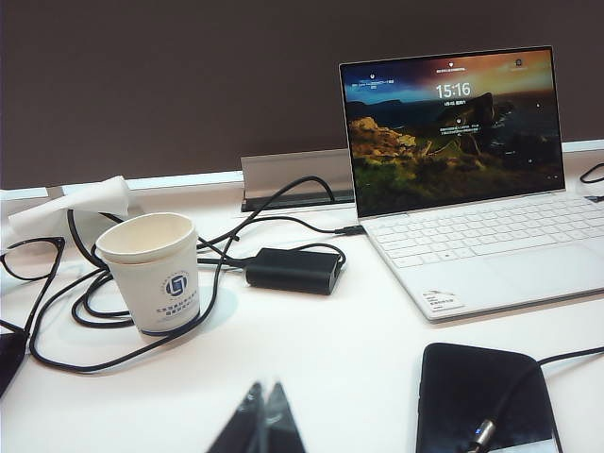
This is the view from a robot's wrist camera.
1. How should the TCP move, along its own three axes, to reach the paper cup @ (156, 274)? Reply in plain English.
The hand-frame displacement from the fingertips to the paper cup @ (156, 274) is 11.2 centimeters left, 11.3 centimeters down and 20.7 centimeters forward.
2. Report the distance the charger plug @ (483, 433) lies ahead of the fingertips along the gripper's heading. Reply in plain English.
The along-axis distance from the fingertips to the charger plug @ (483, 433) works out to 9.8 centimeters.
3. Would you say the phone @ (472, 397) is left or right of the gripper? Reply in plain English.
The phone @ (472, 397) is positioned to the gripper's right.
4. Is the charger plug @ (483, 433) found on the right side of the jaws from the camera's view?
yes
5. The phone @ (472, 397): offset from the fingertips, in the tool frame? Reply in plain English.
The TCP reaches the phone @ (472, 397) after a tool-frame translation of 11.4 centimeters right, 15.6 centimeters down and 13.0 centimeters forward.
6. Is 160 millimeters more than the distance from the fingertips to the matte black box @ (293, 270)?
no
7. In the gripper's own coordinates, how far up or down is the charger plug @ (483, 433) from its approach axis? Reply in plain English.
The gripper's vertical error to the charger plug @ (483, 433), expressed in its own frame, is 14.8 centimeters down.
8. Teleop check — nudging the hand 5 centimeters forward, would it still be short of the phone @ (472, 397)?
yes
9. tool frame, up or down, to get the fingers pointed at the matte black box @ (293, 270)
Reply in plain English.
In the tool frame, the vertical direction toward the matte black box @ (293, 270) is down.
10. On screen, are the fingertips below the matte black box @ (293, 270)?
Yes.
